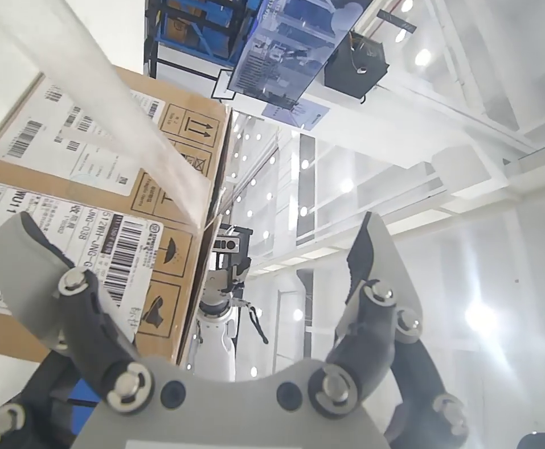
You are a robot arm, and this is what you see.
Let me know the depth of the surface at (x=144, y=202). 18.7 cm
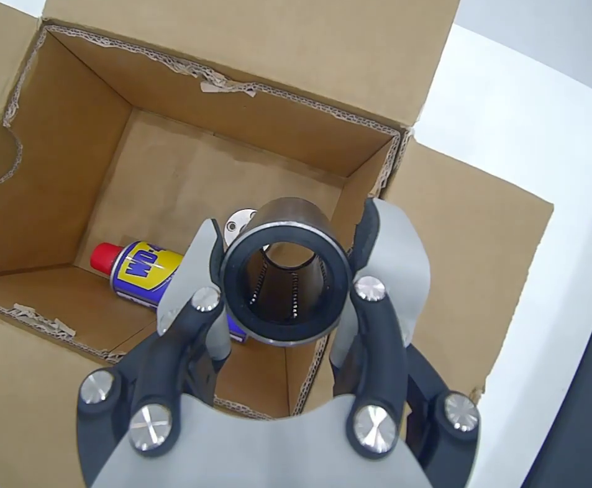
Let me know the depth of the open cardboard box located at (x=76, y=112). 27.7 cm
